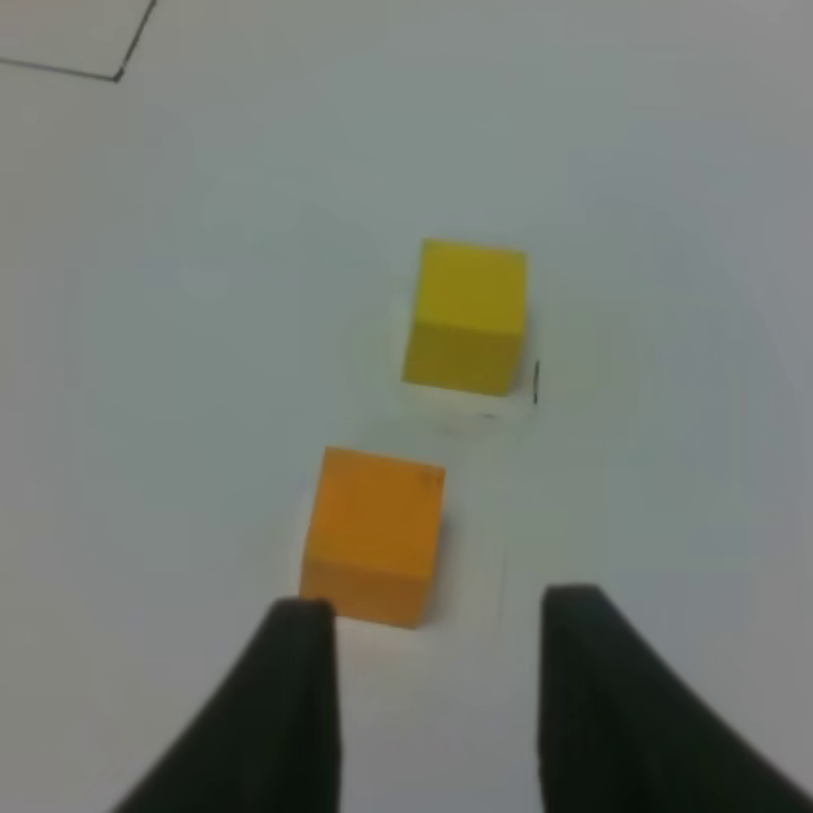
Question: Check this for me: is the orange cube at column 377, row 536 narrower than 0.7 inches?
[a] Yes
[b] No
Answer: b

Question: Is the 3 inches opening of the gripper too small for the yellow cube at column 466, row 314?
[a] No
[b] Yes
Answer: a

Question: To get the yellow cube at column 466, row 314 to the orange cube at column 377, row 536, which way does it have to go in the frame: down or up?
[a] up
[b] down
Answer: b

